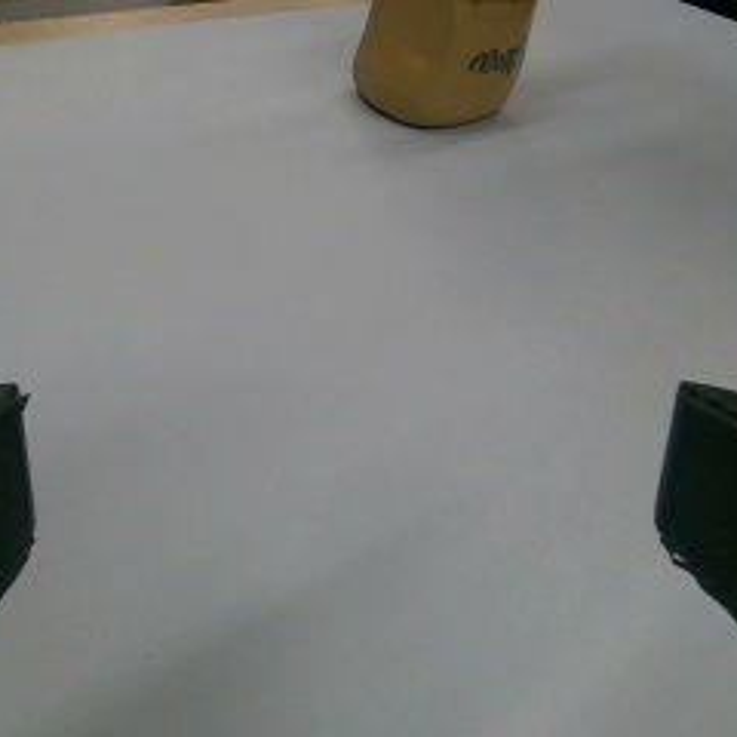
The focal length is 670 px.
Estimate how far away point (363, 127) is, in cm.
32.5
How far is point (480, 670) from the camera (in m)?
0.140
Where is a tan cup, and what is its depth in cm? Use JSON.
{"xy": [443, 47], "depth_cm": 30.3}
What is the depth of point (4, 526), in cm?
8.3
